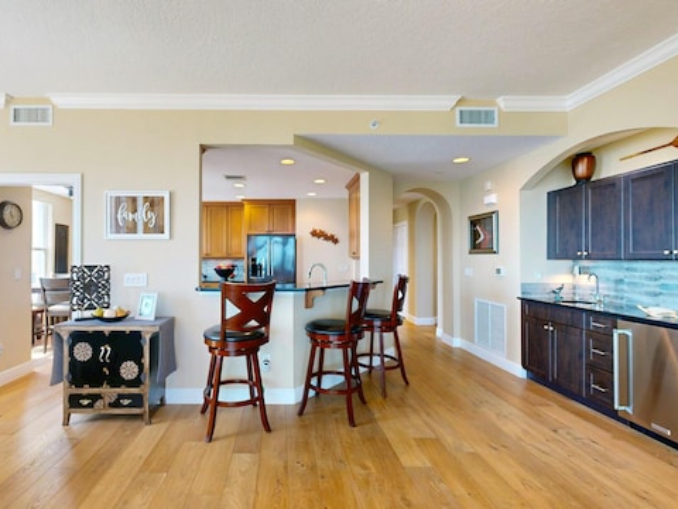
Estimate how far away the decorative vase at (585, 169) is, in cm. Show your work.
Edge pixels: (583, 152), (583, 182)
Real span ~ 28.0 cm
Span in pixels = 182 - 152 = 30 px
Focal length ~ 380 px
Distance = focal length * real span / span in pixels = 380 * 28.0 / 30 = 354.7 cm
